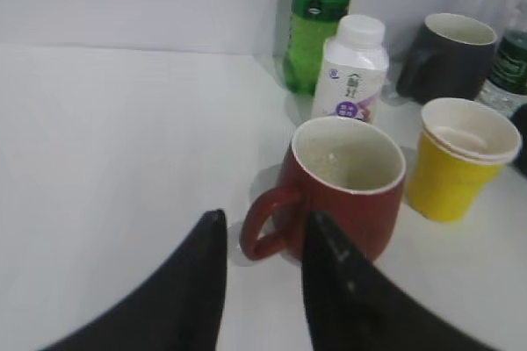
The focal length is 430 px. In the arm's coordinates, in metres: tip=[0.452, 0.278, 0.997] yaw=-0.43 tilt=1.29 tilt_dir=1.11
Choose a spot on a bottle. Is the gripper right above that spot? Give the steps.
Bottle: pixel (356, 59)
Spot straight below the gripper: below the image
Offset right in the image: about 0.093 m
Offset up in the image: about 0.257 m
Image right, in the arm's axes = (cos(yaw), sin(yaw)) = (cos(-0.43), sin(-0.43)) = (0.909, -0.417)
Image up, in the arm's axes = (-sin(yaw), cos(yaw)) = (0.417, 0.909)
Move = offset right * image right + offset up * image up = 0.093 * (0.909, -0.417) + 0.257 * (0.417, 0.909) = (0.192, 0.195) m
Goal = tip + move = (0.452, 0.278) + (0.192, 0.195) = (0.644, 0.473) m
Distance to move = sqrt(0.192^2 + 0.195^2) = 0.274 m
Lined up (within 0.02 m)? 0.274 >= 0.02, so no
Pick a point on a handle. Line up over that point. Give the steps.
Handle: pixel (418, 59)
Spot straight below the gripper: below the image
Offset right in the image: about 0.186 m
Offset up in the image: about 0.342 m
Image right, in the arm's axes = (cos(yaw), sin(yaw)) = (cos(-0.43), sin(-0.43)) = (0.909, -0.417)
Image up, in the arm's axes = (-sin(yaw), cos(yaw)) = (0.417, 0.909)
Move = offset right * image right + offset up * image up = 0.186 * (0.909, -0.417) + 0.342 * (0.417, 0.909) = (0.312, 0.233) m
Goal = tip + move = (0.452, 0.278) + (0.312, 0.233) = (0.764, 0.511) m
Distance to move = sqrt(0.312^2 + 0.233^2) = 0.389 m
Lined up already (within 0.02 m)? 0.389 >= 0.02, so no
